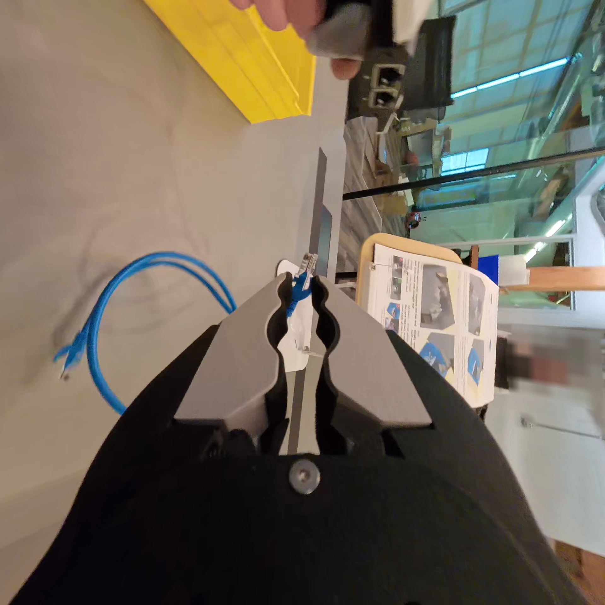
Of pixel (7, 360) and pixel (555, 236), the camera is closer to pixel (7, 360).
Depth comparison of pixel (421, 364) and pixel (169, 26): the farther is pixel (169, 26).
The range from the camera to pixel (390, 169) is 3843 mm.
